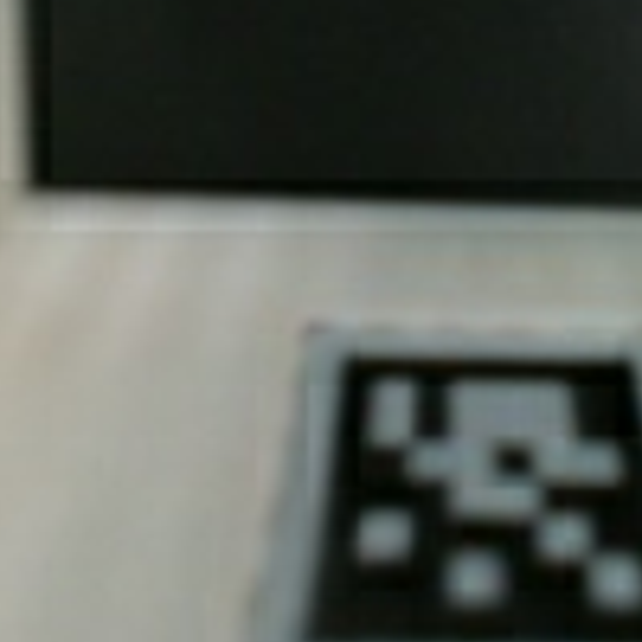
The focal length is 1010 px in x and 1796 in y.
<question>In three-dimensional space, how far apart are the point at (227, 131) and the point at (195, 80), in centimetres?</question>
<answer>0.3 cm.</answer>
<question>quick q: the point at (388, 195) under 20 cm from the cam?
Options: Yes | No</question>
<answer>Yes</answer>
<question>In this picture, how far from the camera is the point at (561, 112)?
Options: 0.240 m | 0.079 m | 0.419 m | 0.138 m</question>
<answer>0.079 m</answer>
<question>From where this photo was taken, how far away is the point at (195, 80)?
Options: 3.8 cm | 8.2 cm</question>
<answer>8.2 cm</answer>
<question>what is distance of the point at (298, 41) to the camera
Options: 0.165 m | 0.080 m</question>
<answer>0.080 m</answer>
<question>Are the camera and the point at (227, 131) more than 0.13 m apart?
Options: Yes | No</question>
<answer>No</answer>
